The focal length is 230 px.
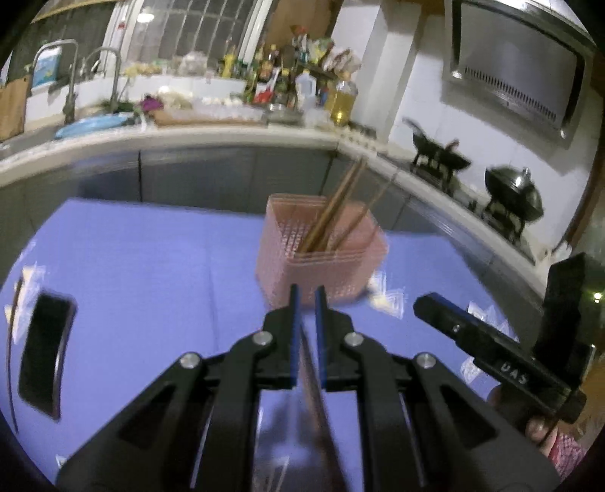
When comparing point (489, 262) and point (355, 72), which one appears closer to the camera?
point (489, 262)

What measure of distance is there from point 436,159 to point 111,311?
1.059m

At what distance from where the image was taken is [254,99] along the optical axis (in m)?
0.995

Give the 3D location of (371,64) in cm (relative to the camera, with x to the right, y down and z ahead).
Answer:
(36.8, -100.1, 101.9)

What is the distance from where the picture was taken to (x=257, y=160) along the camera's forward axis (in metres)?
0.720

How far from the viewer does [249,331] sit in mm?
265

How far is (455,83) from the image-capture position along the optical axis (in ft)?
2.544

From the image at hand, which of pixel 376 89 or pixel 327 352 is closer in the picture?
pixel 327 352

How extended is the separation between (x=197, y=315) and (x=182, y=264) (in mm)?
90

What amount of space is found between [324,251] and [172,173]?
1.612 ft

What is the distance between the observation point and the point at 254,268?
0.351 meters

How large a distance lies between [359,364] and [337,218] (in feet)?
0.899

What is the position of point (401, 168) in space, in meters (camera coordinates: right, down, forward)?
(0.361, -0.274, 0.810)

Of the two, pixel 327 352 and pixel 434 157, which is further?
pixel 434 157

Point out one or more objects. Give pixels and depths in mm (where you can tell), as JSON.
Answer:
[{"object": "blurred brown stick", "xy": [315, 397], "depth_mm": 220}, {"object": "sink tap", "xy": [117, 70]}, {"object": "pink perforated basket", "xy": [321, 257]}, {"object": "table", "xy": [151, 272], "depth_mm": 276}]

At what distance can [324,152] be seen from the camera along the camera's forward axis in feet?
2.961

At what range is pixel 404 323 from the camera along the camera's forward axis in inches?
13.84

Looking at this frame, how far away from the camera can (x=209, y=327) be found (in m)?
0.250
